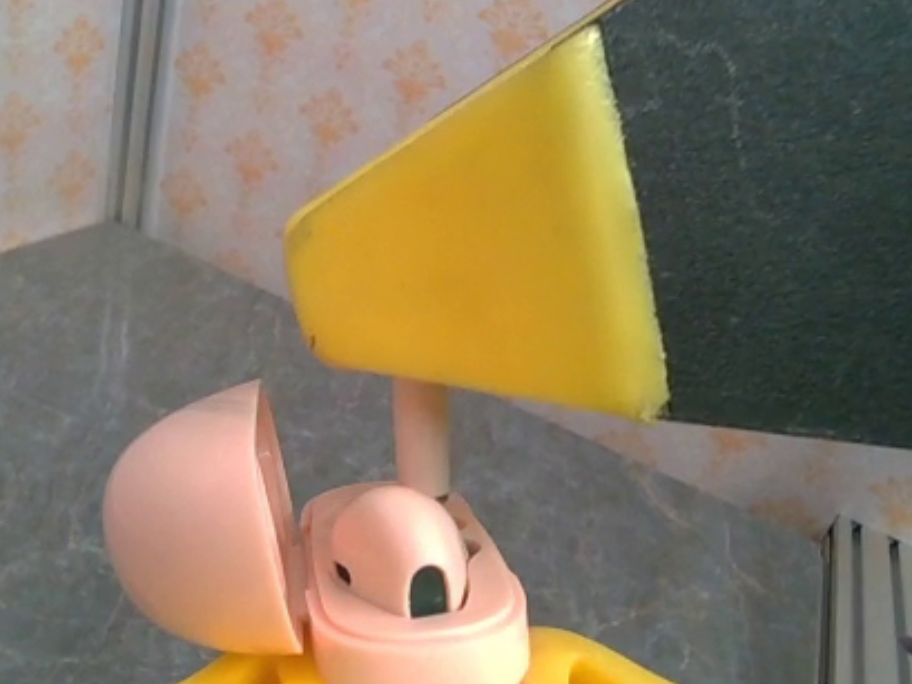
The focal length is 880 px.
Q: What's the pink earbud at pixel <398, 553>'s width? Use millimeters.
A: 12
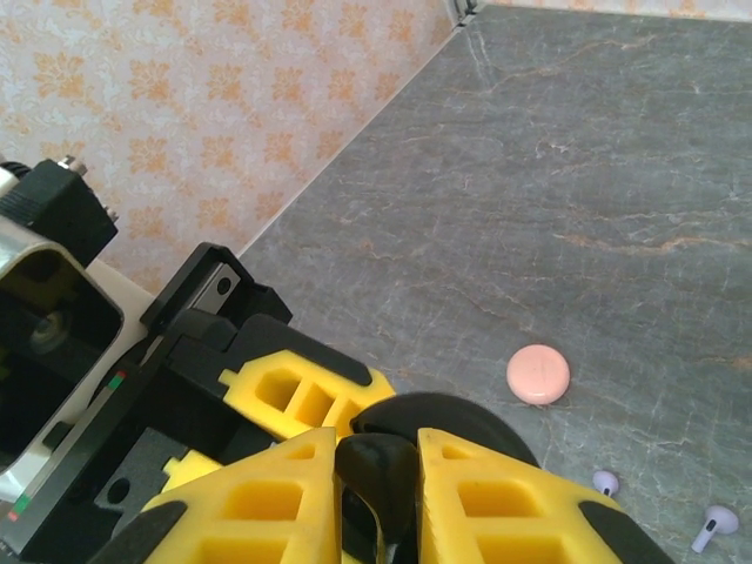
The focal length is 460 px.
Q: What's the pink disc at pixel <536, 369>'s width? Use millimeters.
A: 48
